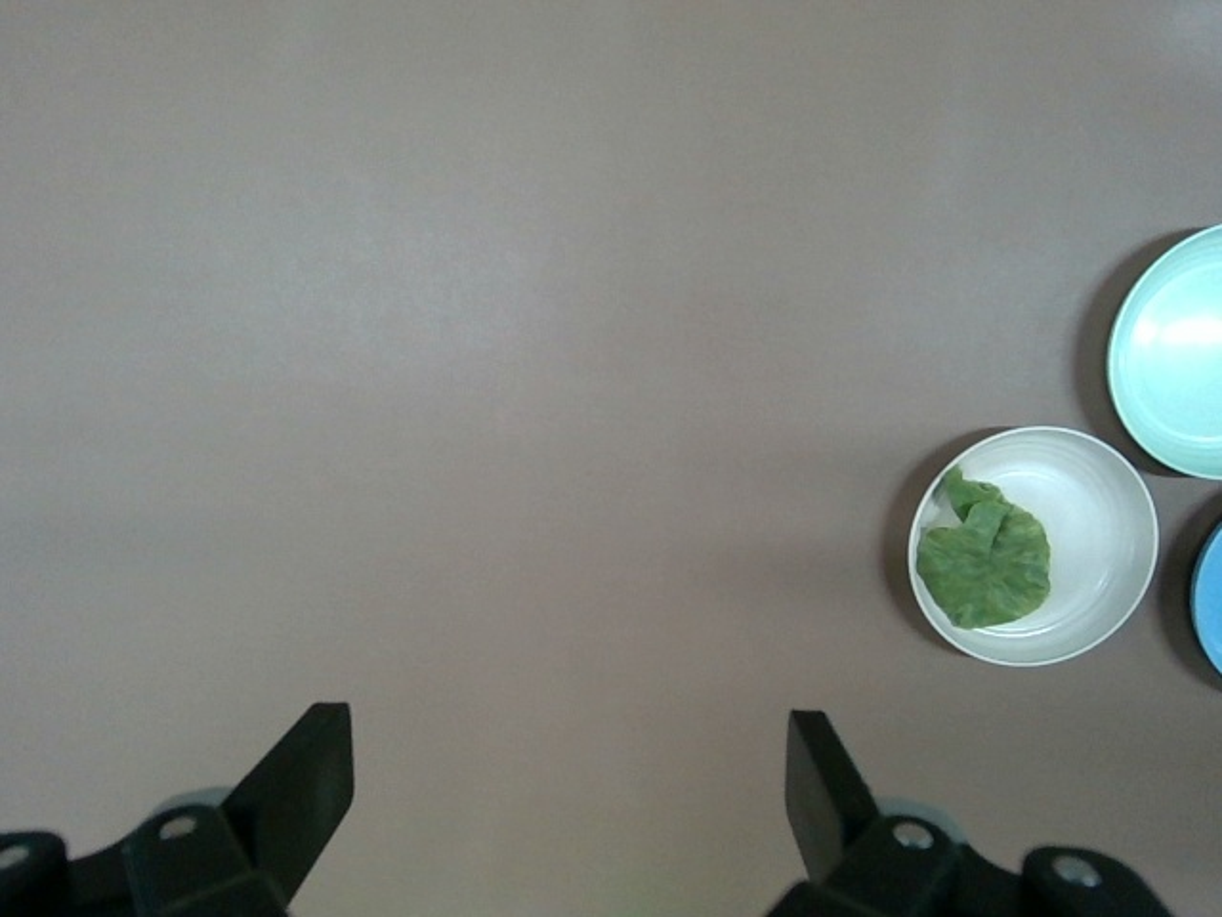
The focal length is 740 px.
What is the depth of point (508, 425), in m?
0.614
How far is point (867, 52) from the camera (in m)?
0.564
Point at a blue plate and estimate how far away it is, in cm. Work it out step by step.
Position in the image: (1165, 352)
Edges: (1164, 255), (1164, 463)
Apparent span = 463 - 255 = 208 px
Actual span ~ 16.0 cm
Depth = focal length * actual span / apparent span = 740 * 16.0 / 208 = 56.9 cm
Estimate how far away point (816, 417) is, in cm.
60.4
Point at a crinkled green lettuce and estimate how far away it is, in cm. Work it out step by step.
Position in the image: (982, 568)
Edges: (925, 533), (1049, 589)
Apparent span = sqrt((1049 - 925)**2 + (589 - 533)**2) = 136 px
Actual span ~ 11.1 cm
Depth = focal length * actual span / apparent span = 740 * 11.1 / 136 = 60.4 cm
